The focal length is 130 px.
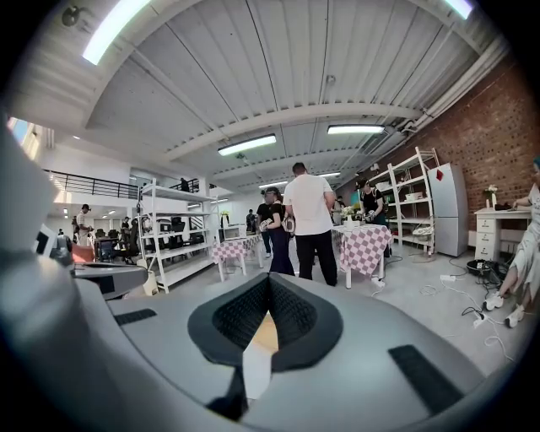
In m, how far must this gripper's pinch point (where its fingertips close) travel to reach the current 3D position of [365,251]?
1.751

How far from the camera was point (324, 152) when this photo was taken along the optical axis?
11.293 ft

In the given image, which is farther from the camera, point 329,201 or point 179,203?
point 179,203

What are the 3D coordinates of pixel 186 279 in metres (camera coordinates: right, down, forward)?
(-1.753, 1.356, 2.189)

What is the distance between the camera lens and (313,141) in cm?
289.4

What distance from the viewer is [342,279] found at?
1.640 m

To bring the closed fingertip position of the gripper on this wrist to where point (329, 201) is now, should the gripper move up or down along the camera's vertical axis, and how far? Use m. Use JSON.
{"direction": "up", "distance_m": 0.202}

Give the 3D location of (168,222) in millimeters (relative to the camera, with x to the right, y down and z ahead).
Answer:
(-1951, 151, 2049)

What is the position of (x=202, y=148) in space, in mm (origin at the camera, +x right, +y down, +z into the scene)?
(-1586, -1540, 2550)

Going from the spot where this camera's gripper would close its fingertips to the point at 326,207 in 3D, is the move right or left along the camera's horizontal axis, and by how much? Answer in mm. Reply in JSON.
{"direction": "right", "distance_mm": 661}

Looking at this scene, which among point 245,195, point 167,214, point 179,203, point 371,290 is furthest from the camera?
point 245,195

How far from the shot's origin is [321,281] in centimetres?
173.9

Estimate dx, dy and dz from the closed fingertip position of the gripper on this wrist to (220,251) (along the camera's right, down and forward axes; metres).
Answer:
(-0.860, 0.598, 1.975)

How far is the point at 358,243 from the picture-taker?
135.2 centimetres

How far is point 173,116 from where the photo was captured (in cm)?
144.8

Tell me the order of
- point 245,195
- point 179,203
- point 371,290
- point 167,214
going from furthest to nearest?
point 245,195, point 179,203, point 167,214, point 371,290

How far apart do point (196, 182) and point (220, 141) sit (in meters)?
5.526

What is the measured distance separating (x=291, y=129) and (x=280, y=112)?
690mm

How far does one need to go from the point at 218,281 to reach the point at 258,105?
312.9 centimetres

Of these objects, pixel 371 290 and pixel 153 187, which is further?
pixel 153 187

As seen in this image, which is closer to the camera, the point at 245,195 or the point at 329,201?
the point at 329,201

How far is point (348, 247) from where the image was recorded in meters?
1.366

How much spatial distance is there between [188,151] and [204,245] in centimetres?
218.2

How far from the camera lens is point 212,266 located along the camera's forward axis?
9.839 ft

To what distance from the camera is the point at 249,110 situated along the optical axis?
175.5 centimetres

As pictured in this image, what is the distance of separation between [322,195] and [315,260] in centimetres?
181.1

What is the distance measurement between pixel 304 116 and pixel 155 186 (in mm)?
2746
